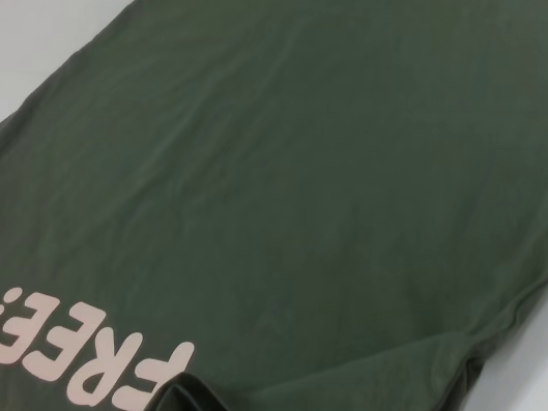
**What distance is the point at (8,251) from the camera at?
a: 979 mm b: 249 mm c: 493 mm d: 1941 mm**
c

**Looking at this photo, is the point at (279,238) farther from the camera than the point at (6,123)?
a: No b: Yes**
a

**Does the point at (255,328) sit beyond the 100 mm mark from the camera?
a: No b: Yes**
b

